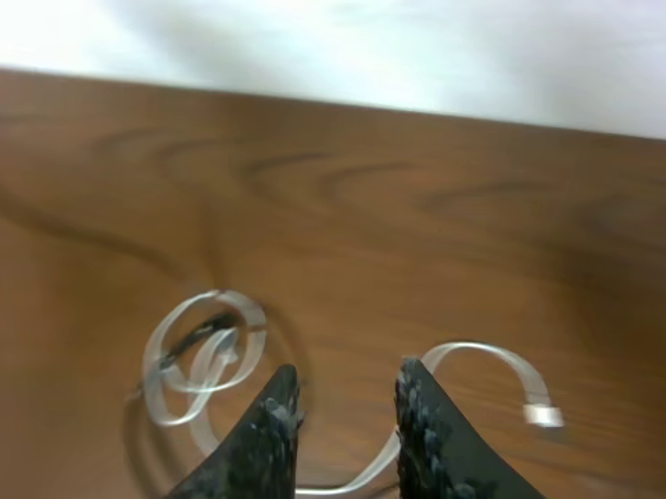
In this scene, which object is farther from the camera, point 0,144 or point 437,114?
point 0,144

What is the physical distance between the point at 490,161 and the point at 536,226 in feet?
0.256

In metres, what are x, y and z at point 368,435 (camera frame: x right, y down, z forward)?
(0.028, 0.147, 0.354)

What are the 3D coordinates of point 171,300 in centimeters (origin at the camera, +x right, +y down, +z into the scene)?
(-15.6, 4.9, 44.0)

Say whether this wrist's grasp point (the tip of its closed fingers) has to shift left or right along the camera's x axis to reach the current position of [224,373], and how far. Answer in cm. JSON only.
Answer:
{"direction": "left", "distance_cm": 9.7}

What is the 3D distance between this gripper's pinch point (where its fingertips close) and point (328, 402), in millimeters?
290

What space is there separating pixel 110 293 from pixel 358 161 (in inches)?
11.22

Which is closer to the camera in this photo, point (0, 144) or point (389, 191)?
point (389, 191)

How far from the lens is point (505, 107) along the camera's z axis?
42.2 centimetres

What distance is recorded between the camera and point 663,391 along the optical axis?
32.2 cm

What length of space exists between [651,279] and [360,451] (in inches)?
10.64

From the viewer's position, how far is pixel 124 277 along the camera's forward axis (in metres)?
0.463

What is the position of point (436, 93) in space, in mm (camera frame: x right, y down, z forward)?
(101, -152, 434)

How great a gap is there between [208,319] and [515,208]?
0.300 meters

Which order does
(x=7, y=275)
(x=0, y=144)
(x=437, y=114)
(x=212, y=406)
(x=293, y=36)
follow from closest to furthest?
1. (x=212, y=406)
2. (x=293, y=36)
3. (x=437, y=114)
4. (x=7, y=275)
5. (x=0, y=144)

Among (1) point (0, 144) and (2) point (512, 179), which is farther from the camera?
(1) point (0, 144)

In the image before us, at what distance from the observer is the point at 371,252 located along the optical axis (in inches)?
16.35

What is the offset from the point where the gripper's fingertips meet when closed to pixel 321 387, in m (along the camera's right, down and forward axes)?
(-0.011, 0.081, 0.282)

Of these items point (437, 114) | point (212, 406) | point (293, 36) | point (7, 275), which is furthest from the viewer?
point (7, 275)

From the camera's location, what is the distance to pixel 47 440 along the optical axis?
0.409 metres

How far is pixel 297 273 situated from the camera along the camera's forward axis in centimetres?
42.3

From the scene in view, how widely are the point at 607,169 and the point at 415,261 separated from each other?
0.192m

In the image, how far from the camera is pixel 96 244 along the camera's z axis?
48.7 centimetres

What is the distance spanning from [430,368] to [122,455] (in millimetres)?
274

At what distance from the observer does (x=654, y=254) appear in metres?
0.361

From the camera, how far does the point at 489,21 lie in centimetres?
34.6

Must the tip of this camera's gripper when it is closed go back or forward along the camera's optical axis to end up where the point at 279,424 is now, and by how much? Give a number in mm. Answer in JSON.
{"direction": "back", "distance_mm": 22}
